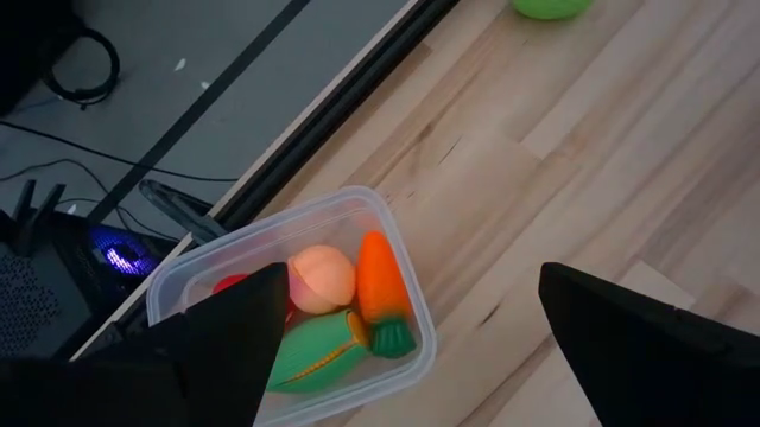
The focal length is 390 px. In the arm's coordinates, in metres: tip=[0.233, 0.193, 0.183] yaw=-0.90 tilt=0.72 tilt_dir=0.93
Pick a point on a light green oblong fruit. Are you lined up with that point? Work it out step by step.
Light green oblong fruit: pixel (323, 348)
Going straight down, the gripper lands at: (454, 326)
Error right in the image: about -0.086 m
Error up in the image: about -0.016 m
Image right, in the arm's axes = (cos(yaw), sin(yaw)) = (cos(-0.90), sin(-0.90)) = (0.622, -0.783)
Image up, in the arm's axes = (-sin(yaw), cos(yaw)) = (0.783, 0.622)
Move = error right * image right + error up * image up = -0.086 * (0.622, -0.783) + (-0.016) * (0.783, 0.622) = (-0.066, 0.057) m
New position = tip + move = (0.233, 0.193) + (-0.066, 0.057) = (0.167, 0.250) m
Length of the move = sqrt((-0.066)^2 + 0.057^2) = 0.087 m
Lined up (within 0.02 m)? 0.087 >= 0.02, so no
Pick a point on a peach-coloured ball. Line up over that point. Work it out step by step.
Peach-coloured ball: pixel (323, 274)
Going straight down, the gripper lands at: (454, 326)
Error right in the image: about -0.087 m
Error up in the image: about 0.035 m
Image right, in the arm's axes = (cos(yaw), sin(yaw)) = (cos(-0.90), sin(-0.90)) = (0.622, -0.783)
Image up, in the arm's axes = (-sin(yaw), cos(yaw)) = (0.783, 0.622)
Move = error right * image right + error up * image up = -0.087 * (0.622, -0.783) + 0.035 * (0.783, 0.622) = (-0.027, 0.090) m
New position = tip + move = (0.233, 0.193) + (-0.027, 0.090) = (0.206, 0.283) m
Length of the move = sqrt((-0.027)^2 + 0.090^2) = 0.094 m
Lined up before the move (within 0.02 m)? 0.094 >= 0.02, so no
